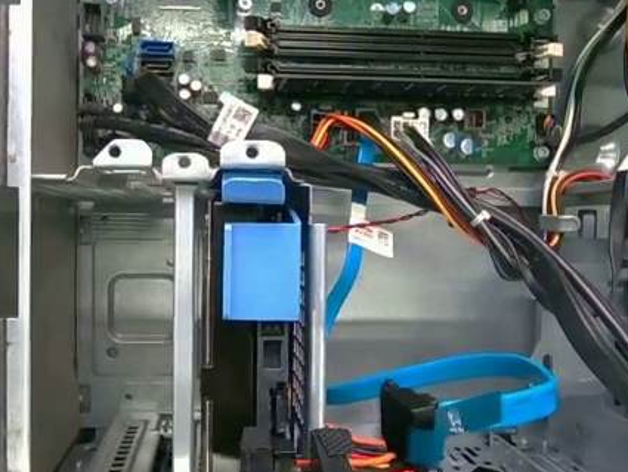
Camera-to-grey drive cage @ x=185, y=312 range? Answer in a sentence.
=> In camera coordinates, the grey drive cage @ x=185, y=312 has a depth of 15.7cm.
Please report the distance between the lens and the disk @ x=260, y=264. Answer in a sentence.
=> The range from the camera to the disk @ x=260, y=264 is 15.6cm.
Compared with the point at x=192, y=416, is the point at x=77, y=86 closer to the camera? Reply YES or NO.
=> NO.
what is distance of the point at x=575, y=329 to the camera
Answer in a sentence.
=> Seen from the camera, the point at x=575, y=329 lies at a depth of 22.1cm.
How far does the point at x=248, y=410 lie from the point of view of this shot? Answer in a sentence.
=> The point at x=248, y=410 appears at a camera distance of 16.2cm.
